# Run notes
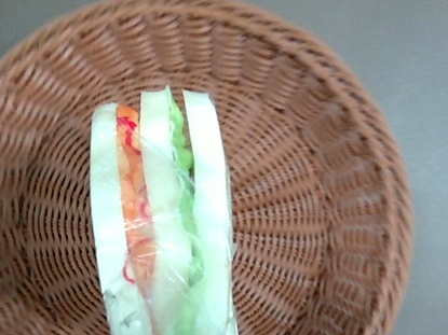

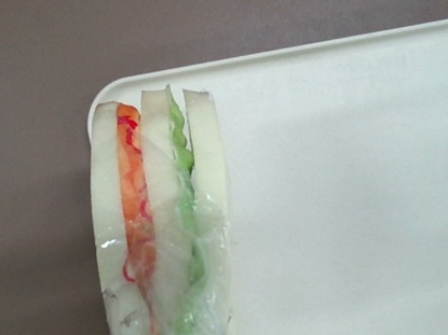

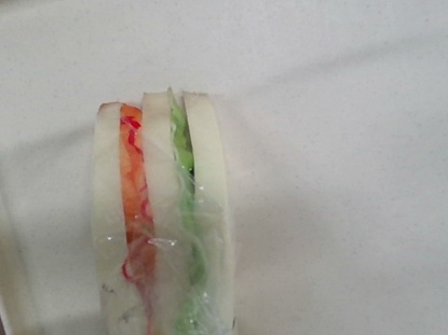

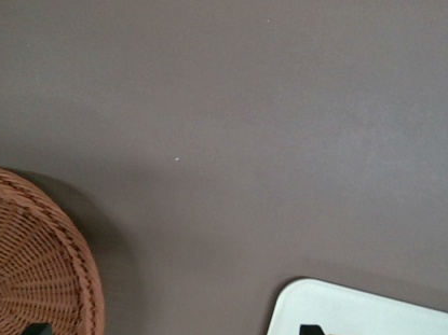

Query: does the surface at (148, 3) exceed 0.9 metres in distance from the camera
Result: No.
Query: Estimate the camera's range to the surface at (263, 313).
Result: 0.444 metres.
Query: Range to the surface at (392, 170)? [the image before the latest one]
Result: 0.187 metres.
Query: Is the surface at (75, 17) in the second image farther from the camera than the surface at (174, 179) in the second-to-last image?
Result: Yes.
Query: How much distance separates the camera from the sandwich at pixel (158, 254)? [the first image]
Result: 0.117 metres.
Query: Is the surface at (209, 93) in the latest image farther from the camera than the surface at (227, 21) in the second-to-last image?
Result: Yes.
